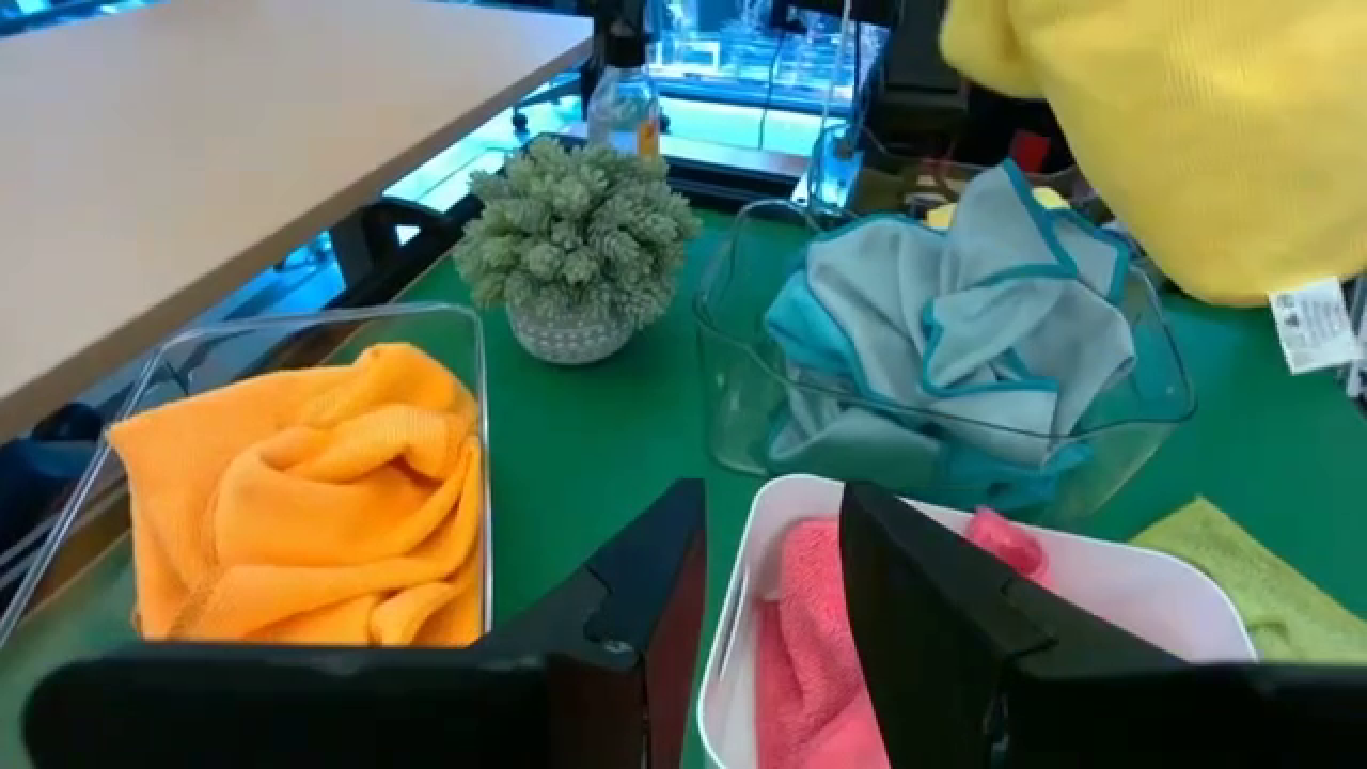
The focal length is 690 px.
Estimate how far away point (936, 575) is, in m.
0.072
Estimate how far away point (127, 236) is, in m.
0.567
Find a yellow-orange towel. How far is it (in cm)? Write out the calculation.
Pixel: (306, 479)
Opposite edges: (133, 494), (481, 494)
Size in the image = 481 - 133 = 348 px
Physical size ≈ 13.3 cm
Depth = focal length × physical size / size in the image = 690 × 13.3 / 348 = 26.4 cm
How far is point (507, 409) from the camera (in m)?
0.462
